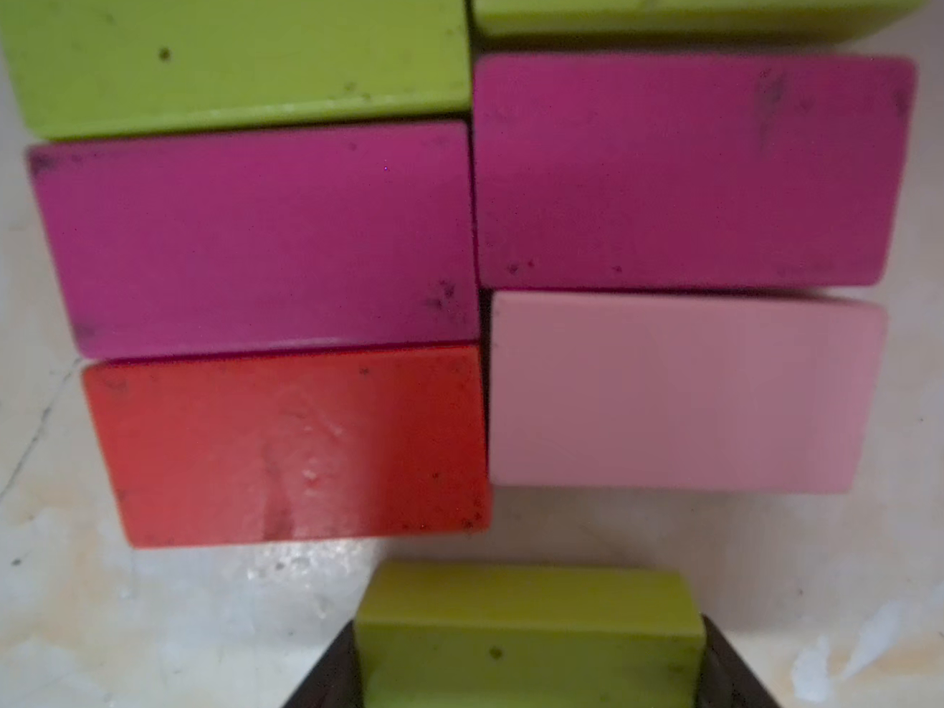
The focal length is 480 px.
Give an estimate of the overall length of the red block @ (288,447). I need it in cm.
6.1 centimetres.
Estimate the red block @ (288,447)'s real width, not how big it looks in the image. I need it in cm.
3.0 centimetres.
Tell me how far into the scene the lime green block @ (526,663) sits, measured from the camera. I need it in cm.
8.5 centimetres.
